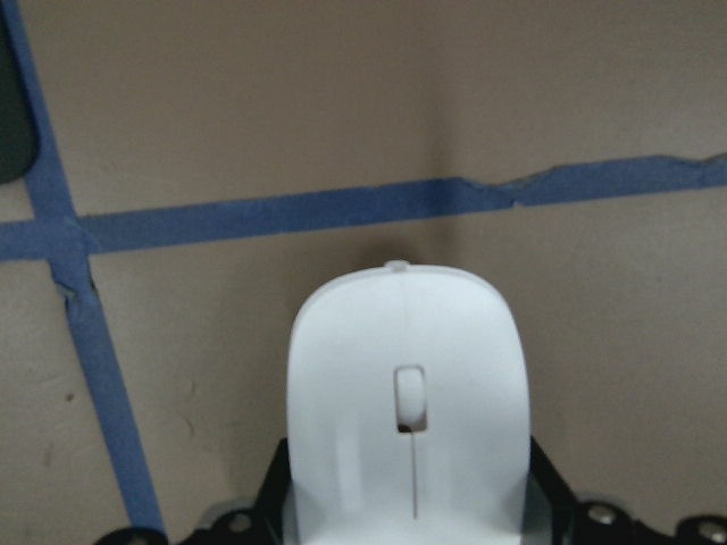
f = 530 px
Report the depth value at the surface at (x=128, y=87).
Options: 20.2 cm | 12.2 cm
12.2 cm
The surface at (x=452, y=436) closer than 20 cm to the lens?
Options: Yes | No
Yes
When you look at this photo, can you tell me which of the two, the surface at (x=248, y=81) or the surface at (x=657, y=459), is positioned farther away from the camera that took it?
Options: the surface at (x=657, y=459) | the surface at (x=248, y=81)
the surface at (x=657, y=459)
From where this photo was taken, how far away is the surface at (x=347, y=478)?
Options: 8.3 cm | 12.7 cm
12.7 cm
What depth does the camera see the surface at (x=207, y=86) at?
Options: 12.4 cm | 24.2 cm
12.4 cm
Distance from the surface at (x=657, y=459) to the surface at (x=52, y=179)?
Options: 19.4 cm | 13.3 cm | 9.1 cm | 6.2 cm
19.4 cm
